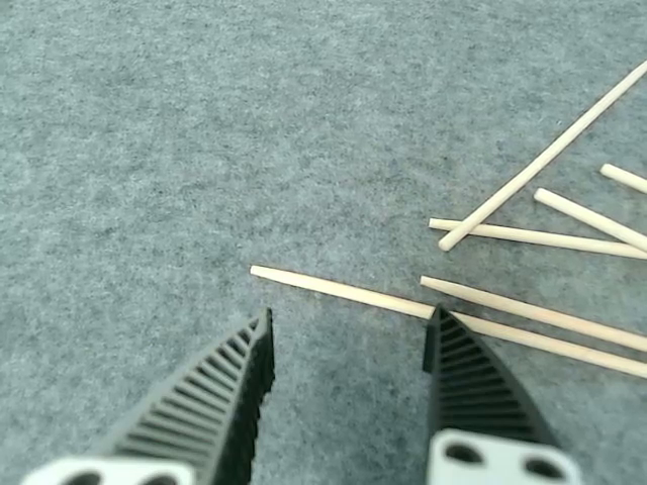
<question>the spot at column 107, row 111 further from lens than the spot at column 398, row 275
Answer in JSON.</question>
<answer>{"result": true}</answer>
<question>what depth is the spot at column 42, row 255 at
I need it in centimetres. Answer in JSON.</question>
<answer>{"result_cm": 20.2}</answer>
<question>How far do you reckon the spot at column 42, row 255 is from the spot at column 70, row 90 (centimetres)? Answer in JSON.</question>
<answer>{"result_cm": 9.3}</answer>
